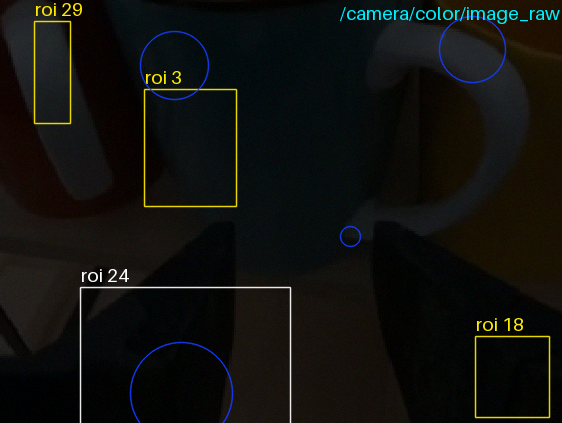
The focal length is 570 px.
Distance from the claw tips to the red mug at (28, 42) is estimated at 9.3cm.
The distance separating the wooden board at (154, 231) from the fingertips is 13.3cm.
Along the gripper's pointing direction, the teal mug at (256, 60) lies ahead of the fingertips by 3.7cm.
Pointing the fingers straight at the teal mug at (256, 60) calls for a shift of 1.1cm left and 3.0cm up.
